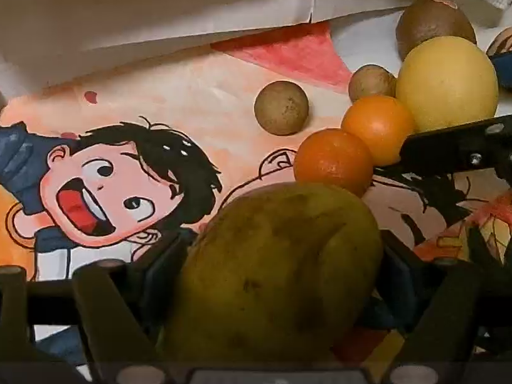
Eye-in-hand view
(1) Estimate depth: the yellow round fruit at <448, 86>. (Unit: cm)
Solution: Relative to the camera, the yellow round fruit at <448, 86> sits at a depth of 21.4 cm.
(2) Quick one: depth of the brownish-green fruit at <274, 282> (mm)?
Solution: The camera sees the brownish-green fruit at <274, 282> at a depth of 110 mm.
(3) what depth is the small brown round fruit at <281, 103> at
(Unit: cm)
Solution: The distance between the lens and the small brown round fruit at <281, 103> is 22.6 cm.
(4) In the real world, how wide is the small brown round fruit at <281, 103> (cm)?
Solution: To fit around the small brown round fruit at <281, 103>, the fingers should spread 2.7 cm.
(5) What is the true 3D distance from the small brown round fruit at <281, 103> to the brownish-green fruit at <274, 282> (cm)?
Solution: Measured in 3D, the distance from the small brown round fruit at <281, 103> to the brownish-green fruit at <274, 282> is 12.6 cm.
